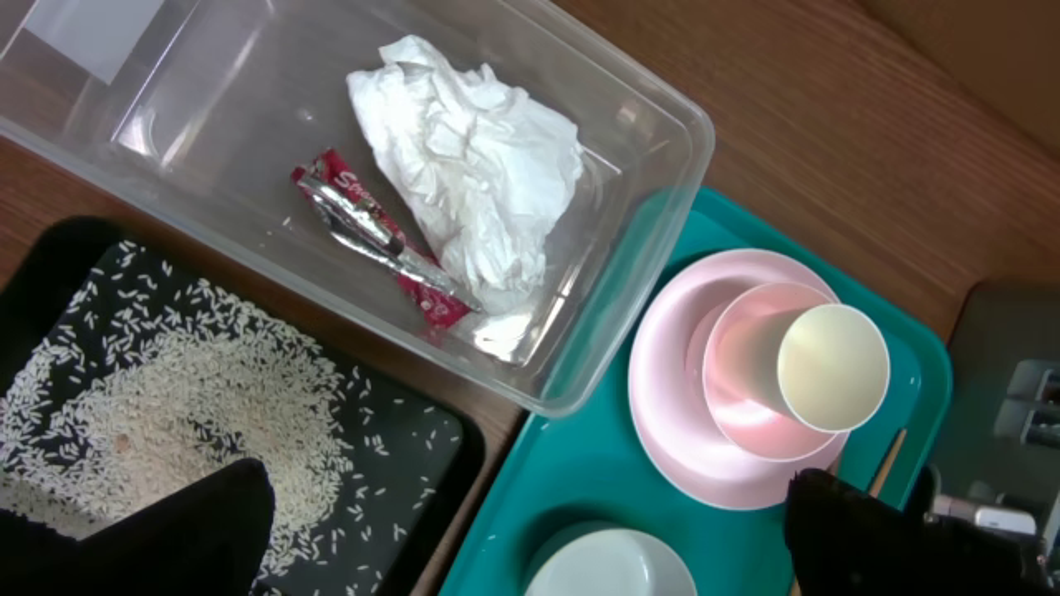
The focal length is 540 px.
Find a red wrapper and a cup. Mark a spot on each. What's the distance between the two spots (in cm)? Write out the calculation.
Red wrapper: at (443, 308), depth ≈ 34.3 cm
Cup: at (804, 361), depth ≈ 32.6 cm
Gap in the image plane ≈ 22.4 cm
Depth gap = 34.3 - 32.6 = 1.7 cm
Total distance = √(gap in the image plane² + depth gap²) = √(22.4² + 1.7²) = 22.5 cm
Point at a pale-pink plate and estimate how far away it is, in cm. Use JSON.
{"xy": [734, 480], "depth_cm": 39.5}
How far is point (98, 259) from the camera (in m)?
0.317
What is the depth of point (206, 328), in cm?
32.9
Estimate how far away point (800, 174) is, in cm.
42.0
